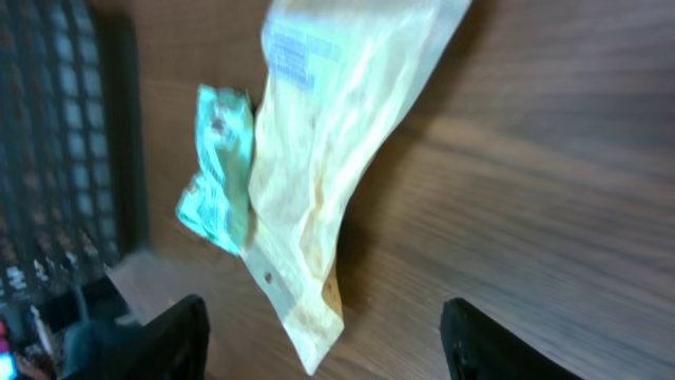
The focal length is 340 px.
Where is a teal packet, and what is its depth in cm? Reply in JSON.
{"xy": [212, 210], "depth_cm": 26.8}
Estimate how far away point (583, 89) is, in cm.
12.7
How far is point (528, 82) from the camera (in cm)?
13.9
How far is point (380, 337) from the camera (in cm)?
21.7
